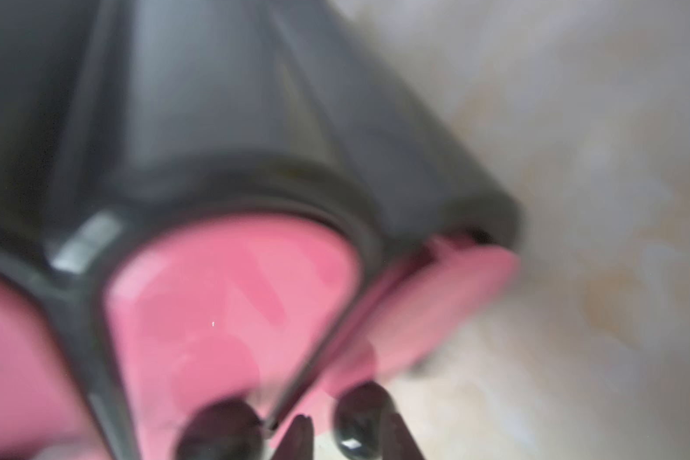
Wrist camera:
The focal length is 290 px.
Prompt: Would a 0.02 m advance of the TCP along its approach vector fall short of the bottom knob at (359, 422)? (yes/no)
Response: No

